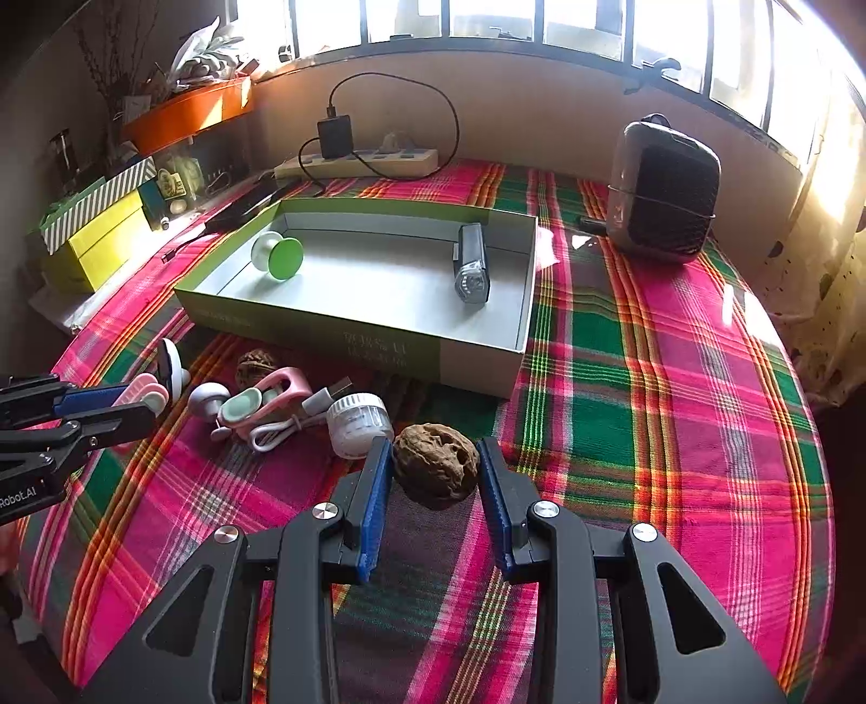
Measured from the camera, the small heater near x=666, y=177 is 20.2 centimetres away.
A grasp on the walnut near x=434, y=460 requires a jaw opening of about 2.7 centimetres.
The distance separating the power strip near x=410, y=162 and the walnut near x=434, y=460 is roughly 41.5 centimetres.
